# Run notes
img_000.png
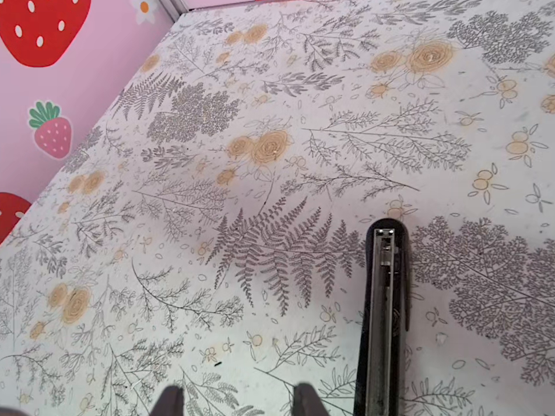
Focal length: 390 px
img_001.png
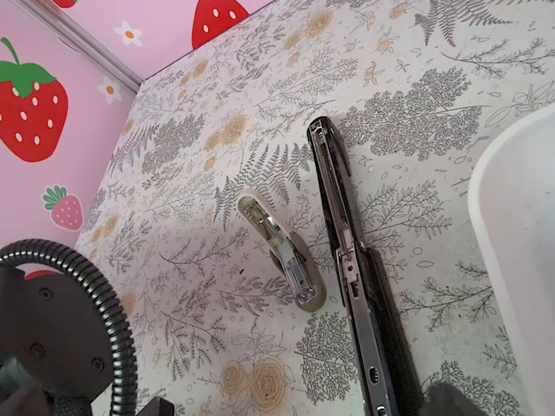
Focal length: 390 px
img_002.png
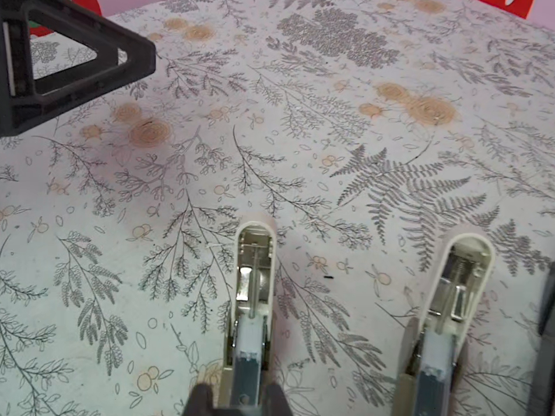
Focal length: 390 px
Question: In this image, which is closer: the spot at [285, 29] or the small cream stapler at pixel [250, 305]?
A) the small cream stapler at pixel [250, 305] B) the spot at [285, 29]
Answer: A

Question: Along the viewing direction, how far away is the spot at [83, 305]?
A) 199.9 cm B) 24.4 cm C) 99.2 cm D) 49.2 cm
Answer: B

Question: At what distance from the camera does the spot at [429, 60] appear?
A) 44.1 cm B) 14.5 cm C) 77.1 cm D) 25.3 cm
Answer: A

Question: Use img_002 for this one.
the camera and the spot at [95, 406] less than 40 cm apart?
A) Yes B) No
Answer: A

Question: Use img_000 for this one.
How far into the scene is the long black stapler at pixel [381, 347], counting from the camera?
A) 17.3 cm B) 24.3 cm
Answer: B

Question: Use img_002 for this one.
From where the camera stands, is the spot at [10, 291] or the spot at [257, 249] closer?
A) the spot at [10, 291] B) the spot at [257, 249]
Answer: B

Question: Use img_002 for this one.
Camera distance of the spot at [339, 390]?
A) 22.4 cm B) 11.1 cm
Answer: A

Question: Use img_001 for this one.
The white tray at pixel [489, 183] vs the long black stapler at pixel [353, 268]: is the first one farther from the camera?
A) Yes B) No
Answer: B

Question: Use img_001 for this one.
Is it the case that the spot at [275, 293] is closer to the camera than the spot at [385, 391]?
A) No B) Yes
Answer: A

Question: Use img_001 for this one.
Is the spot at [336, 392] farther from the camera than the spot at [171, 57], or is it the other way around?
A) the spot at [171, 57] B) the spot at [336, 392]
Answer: A

